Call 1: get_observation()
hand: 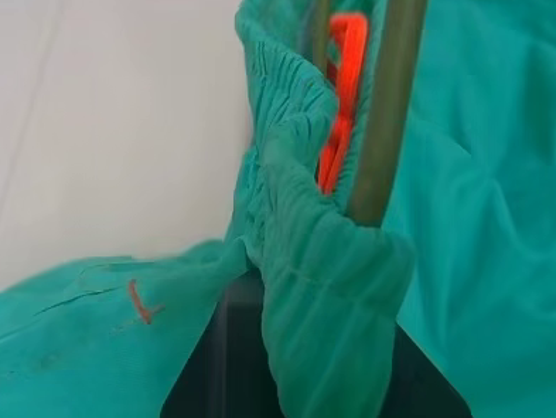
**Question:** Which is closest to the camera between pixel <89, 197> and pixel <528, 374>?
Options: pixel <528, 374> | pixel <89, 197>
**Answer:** pixel <528, 374>

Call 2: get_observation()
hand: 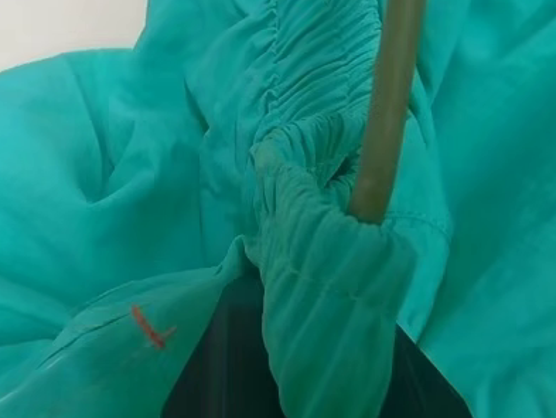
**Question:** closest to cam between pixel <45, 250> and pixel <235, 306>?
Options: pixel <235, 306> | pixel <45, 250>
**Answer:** pixel <235, 306>

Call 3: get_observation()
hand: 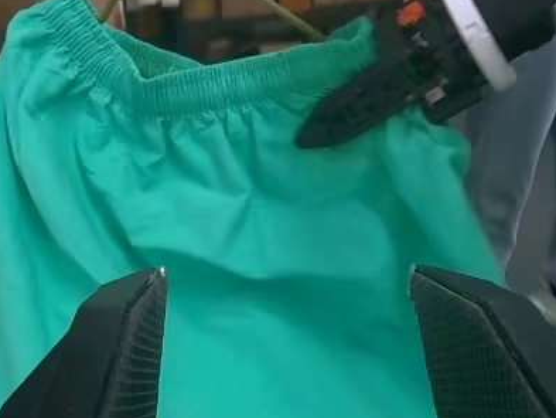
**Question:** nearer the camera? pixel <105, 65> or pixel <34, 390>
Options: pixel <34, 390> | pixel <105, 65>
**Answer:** pixel <34, 390>

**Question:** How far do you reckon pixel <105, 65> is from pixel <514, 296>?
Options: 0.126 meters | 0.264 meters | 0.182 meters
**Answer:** 0.264 meters

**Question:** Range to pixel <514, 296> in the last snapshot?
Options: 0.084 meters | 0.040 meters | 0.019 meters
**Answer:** 0.084 meters

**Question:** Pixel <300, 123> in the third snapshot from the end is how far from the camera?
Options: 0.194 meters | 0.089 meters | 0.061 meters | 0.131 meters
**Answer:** 0.089 meters

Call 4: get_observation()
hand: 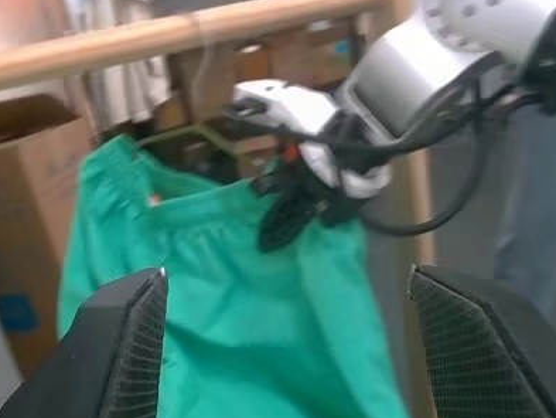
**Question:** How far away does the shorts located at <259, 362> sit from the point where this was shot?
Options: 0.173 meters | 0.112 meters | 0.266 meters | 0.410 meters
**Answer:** 0.410 meters

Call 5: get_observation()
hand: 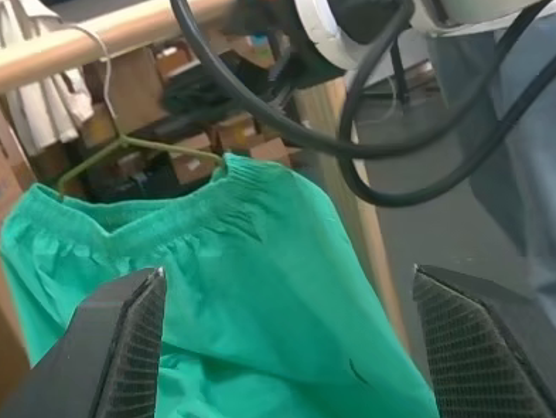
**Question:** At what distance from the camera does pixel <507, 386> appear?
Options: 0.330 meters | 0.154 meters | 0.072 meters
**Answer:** 0.072 meters

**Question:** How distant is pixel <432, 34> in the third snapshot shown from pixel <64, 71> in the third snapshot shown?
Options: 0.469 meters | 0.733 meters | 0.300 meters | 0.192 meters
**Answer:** 0.192 meters

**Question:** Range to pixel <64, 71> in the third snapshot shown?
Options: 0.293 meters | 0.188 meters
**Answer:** 0.293 meters

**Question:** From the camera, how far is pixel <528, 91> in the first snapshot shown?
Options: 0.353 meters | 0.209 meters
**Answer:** 0.209 meters

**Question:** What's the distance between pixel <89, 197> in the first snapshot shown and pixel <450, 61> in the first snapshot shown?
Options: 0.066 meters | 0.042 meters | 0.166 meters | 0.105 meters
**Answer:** 0.166 meters

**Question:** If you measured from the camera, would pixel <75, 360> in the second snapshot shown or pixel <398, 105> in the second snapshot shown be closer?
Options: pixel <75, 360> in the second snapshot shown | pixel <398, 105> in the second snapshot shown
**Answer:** pixel <398, 105> in the second snapshot shown

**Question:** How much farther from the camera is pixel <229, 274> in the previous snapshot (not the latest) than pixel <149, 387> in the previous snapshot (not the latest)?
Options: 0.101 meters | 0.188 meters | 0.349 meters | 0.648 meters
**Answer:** 0.349 meters

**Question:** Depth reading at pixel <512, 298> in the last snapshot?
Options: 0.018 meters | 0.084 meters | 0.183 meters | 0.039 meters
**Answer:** 0.084 meters

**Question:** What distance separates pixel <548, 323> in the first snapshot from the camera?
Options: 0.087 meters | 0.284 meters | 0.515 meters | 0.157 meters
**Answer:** 0.157 meters

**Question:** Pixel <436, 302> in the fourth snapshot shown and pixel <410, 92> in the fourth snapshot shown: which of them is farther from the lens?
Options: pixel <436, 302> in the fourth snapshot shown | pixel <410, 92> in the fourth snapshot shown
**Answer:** pixel <410, 92> in the fourth snapshot shown

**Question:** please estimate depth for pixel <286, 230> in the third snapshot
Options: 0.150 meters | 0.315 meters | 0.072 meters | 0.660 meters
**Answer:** 0.315 meters

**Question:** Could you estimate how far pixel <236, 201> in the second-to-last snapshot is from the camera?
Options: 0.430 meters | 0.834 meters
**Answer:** 0.430 meters

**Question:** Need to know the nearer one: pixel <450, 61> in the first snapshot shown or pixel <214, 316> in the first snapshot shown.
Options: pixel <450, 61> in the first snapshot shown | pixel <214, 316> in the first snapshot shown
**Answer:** pixel <214, 316> in the first snapshot shown

